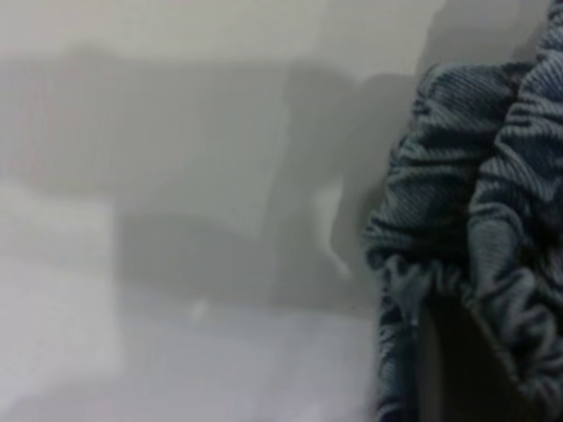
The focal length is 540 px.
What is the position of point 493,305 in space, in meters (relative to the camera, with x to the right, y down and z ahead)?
(0.045, 0.019, 0.120)

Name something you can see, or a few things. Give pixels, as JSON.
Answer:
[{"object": "waistband", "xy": [457, 229]}]

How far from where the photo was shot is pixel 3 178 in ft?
0.570

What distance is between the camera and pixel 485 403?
0.276 ft

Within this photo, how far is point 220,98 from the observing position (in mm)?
185

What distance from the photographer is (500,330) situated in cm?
11.8

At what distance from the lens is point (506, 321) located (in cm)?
11.7

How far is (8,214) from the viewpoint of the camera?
175mm

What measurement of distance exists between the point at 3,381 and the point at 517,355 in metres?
0.156

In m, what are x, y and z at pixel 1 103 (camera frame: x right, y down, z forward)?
(-0.091, -0.036, 0.173)

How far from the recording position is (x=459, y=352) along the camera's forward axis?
0.331 feet

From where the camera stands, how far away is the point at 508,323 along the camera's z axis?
0.116 meters
